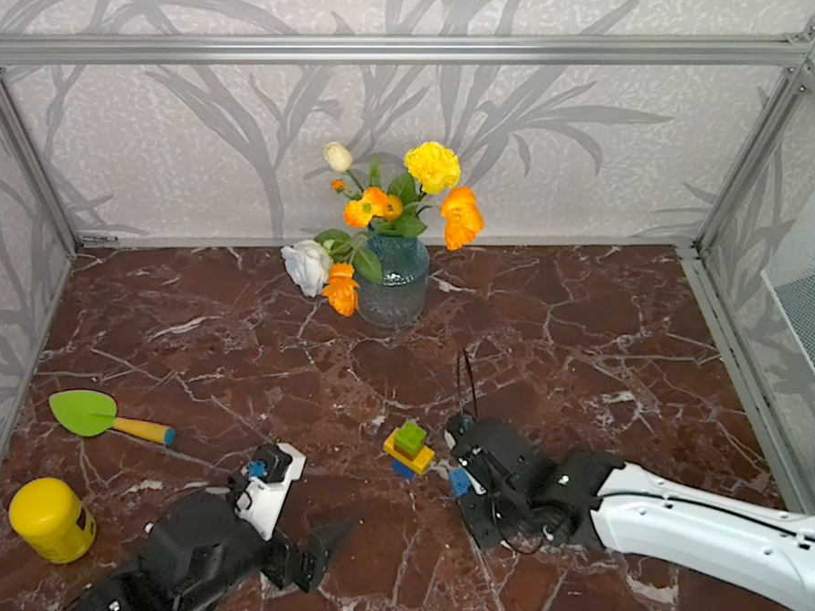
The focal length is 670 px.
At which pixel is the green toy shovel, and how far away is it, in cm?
(83, 413), 100.4 cm
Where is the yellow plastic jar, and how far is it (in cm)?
(47, 513), 79.9 cm
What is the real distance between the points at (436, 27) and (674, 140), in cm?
46.2
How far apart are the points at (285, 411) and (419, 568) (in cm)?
30.2
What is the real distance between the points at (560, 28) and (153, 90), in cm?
61.8
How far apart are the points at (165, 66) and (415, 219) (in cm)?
44.7
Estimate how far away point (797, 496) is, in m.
0.950
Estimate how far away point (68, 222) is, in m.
1.222
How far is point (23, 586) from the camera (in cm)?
85.0
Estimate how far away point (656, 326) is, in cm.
112.1
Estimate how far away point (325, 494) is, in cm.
92.3
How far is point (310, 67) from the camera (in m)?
1.009
